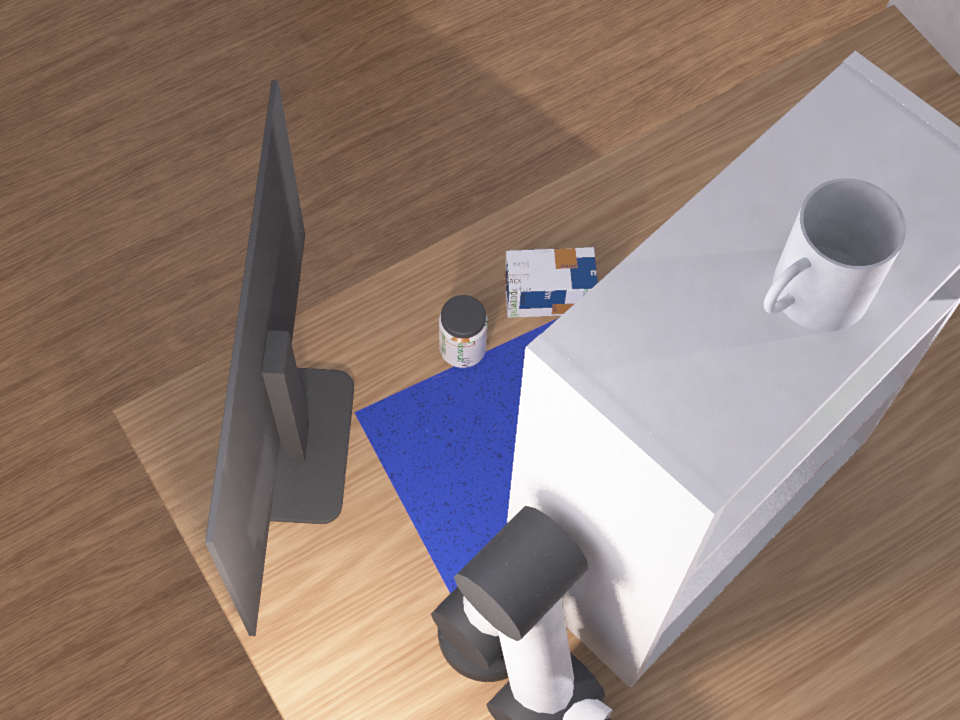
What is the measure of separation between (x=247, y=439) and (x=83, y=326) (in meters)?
1.574

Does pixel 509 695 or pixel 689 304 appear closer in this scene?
pixel 689 304

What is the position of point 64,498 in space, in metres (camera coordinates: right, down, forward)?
(-0.830, 0.277, 2.872)

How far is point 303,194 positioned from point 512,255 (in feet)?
4.343

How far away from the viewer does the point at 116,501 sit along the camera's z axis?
287.2 cm

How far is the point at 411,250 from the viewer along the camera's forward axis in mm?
3138

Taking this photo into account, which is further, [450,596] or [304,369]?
[304,369]

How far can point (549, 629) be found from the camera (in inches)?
60.14

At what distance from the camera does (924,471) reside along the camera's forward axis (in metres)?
1.918

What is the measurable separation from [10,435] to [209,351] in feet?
1.425

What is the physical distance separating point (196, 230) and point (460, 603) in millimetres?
1688

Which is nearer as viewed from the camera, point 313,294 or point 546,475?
point 546,475

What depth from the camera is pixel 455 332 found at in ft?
6.179

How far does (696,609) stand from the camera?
1.811m

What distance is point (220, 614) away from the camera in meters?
2.775

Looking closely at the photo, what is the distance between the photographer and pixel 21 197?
317.9 cm

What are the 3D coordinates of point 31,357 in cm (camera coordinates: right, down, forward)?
(-93.9, -0.5, 300.8)
